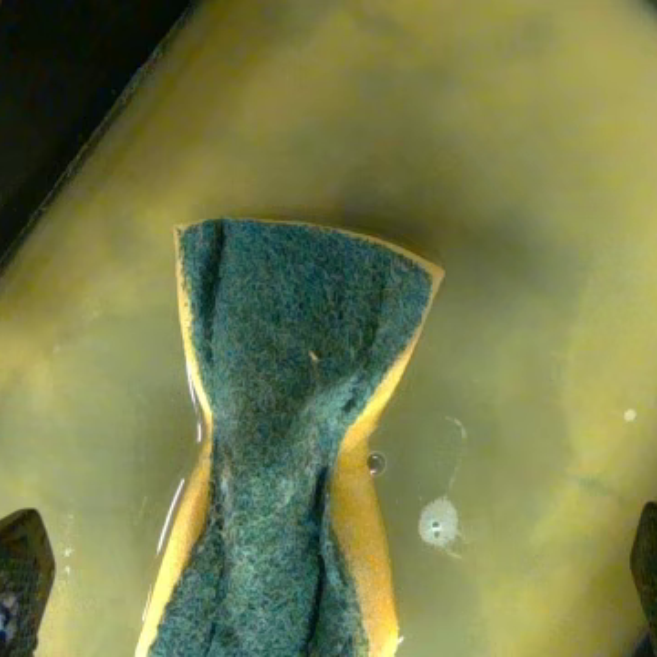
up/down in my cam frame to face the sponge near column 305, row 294 Per the wrist feed, pointing the jaws at the sponge near column 305, row 294 needs a move up.
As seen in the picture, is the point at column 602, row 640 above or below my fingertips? The point at column 602, row 640 appears below the fingertips in the picture.
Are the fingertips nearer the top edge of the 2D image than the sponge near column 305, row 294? No.
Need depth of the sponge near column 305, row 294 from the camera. From the viewpoint of this photo, the sponge near column 305, row 294 is 10.9 cm away.
